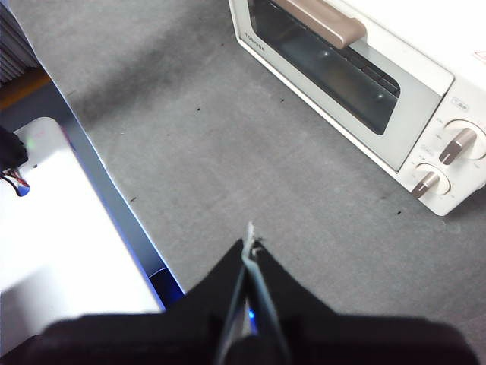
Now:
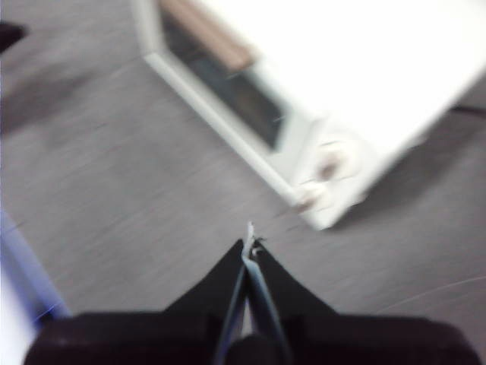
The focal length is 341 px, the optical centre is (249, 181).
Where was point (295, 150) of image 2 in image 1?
[409, 129]
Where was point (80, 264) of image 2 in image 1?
[186, 235]
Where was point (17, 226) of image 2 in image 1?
[130, 201]
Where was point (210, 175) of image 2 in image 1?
[307, 155]
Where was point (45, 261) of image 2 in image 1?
[157, 231]
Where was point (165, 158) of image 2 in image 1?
[262, 138]
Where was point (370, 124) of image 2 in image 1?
out of view
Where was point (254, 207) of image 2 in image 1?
[354, 190]
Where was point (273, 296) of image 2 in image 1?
on the gripper
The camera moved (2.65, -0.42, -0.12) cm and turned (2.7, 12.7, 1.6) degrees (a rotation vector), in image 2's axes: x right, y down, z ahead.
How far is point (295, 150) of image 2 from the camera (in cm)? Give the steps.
Match in image 1: (409, 129)
Lens distortion: small
Corrected for the turn = (409, 129) rotated by (-2.7, -12.7, -1.6) degrees = (322, 145)
Shift in x = 322 - 295 = 27 px
Pixels from centre = 322 - 249 = 73 px
Depth = (focal length × move right - pixels from centre × move ahead) / shift = (341 × 2.65 - 73 × (-0.12)) / 27 = (903.65 - (-8.76)) / 27 = 912.41 / 27 = 33.8 cm
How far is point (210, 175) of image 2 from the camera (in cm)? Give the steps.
Match in image 1: (307, 155)
Lens distortion: small
Corrected for the turn = (307, 155) rotated by (-2.7, -12.7, -1.6) degrees = (230, 171)
Shift in x = 230 - 210 = 20 px
Pixels from centre = 230 - 249 = -19 px
Depth = (focal length × move right - pixels from centre × move ahead) / shift = (341 × 2.65 - (-19) × (-0.12)) / 20 = (903.65 - 2.28) / 20 = 901.37 / 20 = 45.1 cm
